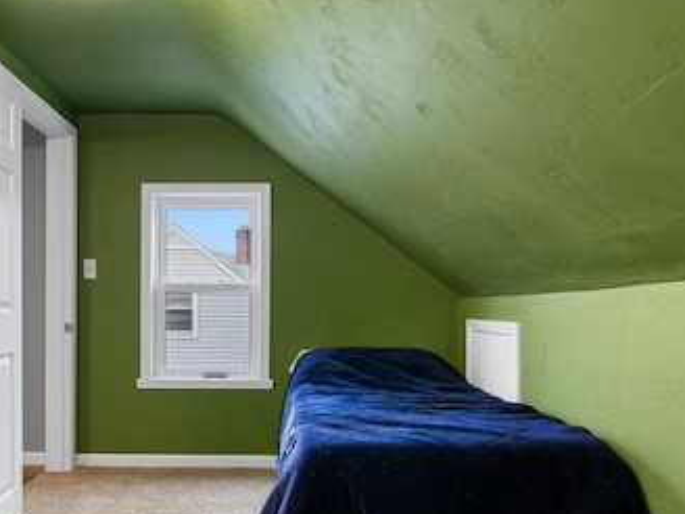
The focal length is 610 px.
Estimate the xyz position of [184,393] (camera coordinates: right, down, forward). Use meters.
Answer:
(-0.93, 0.81, 3.42)

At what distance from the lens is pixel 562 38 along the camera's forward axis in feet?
3.78

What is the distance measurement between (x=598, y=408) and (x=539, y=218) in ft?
2.14

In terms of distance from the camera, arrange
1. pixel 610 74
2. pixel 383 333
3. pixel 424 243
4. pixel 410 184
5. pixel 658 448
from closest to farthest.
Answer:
pixel 610 74 → pixel 658 448 → pixel 410 184 → pixel 424 243 → pixel 383 333

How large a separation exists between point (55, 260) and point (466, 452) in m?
2.60

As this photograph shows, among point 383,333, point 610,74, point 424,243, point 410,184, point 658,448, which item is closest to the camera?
point 610,74

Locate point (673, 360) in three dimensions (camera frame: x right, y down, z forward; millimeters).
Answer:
(845, 275, 1641)

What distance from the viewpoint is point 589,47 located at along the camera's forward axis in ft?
3.70

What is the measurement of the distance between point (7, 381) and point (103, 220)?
54.3 inches

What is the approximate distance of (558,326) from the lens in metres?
2.36

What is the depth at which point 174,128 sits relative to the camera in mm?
3556

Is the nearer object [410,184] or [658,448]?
[658,448]

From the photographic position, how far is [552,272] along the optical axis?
7.35ft

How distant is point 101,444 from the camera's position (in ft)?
10.9

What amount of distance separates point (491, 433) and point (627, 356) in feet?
1.49

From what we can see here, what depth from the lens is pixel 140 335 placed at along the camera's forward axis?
3433 millimetres

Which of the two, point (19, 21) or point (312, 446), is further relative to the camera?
point (19, 21)

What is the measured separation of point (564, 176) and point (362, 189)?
1.37 metres

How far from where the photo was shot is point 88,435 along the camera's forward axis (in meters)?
3.33

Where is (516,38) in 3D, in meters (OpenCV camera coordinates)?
(0.32, -0.40, 1.23)

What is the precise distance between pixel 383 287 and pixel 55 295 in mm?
1881

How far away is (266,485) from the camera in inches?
120
